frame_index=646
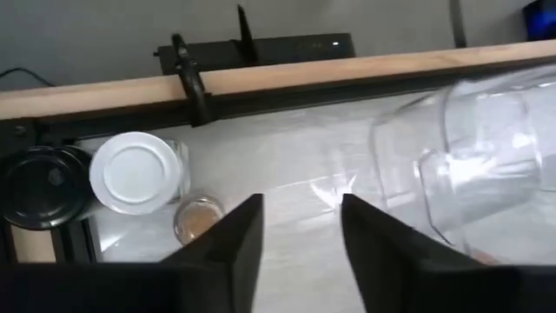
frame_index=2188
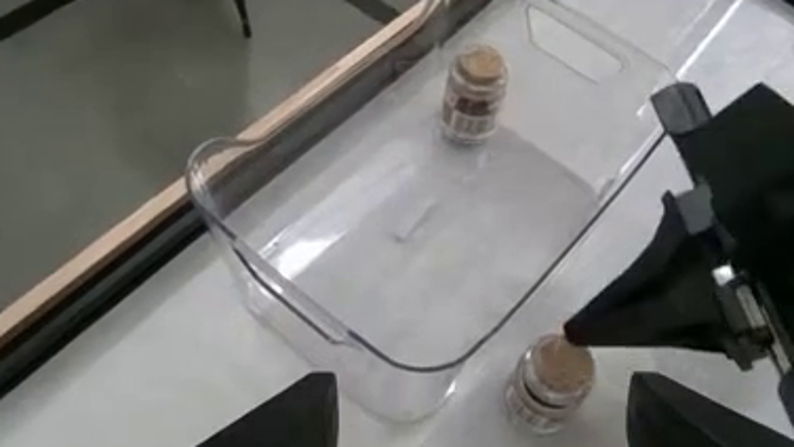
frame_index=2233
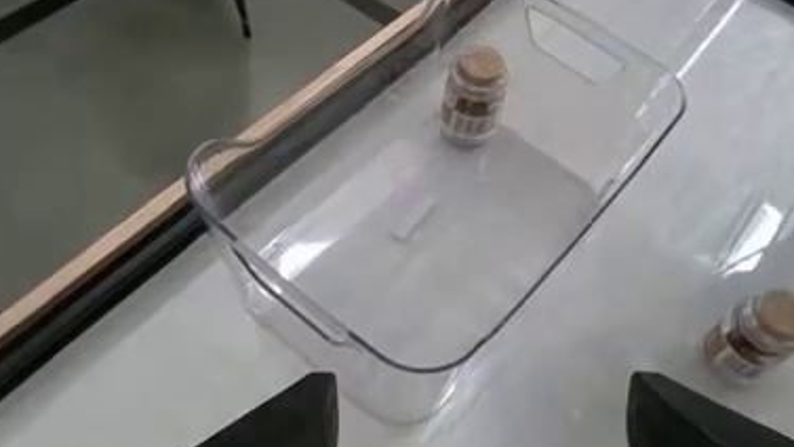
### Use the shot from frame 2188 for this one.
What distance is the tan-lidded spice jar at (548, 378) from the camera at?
Around 363 millimetres.

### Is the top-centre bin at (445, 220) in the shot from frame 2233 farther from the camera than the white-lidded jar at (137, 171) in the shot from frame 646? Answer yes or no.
Yes.

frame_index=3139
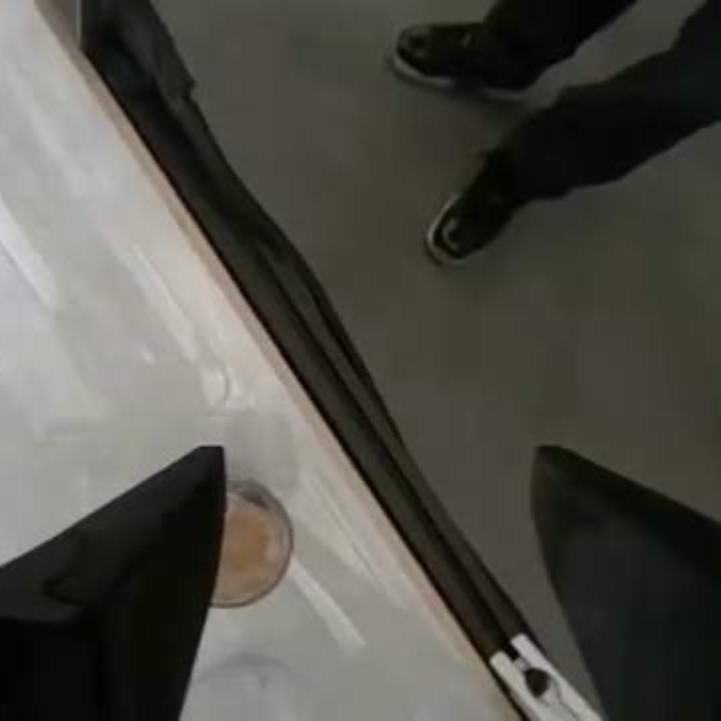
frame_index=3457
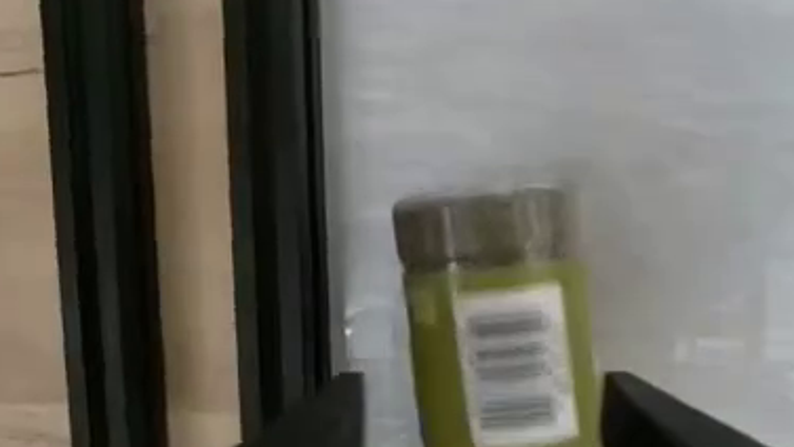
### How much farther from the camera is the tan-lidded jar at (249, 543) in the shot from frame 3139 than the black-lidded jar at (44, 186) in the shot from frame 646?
62 millimetres.

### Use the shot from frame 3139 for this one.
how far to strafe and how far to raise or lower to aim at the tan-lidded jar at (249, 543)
Left 35 millimetres, down 67 millimetres.

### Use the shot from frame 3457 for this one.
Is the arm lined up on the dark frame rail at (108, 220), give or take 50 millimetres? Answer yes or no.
No.

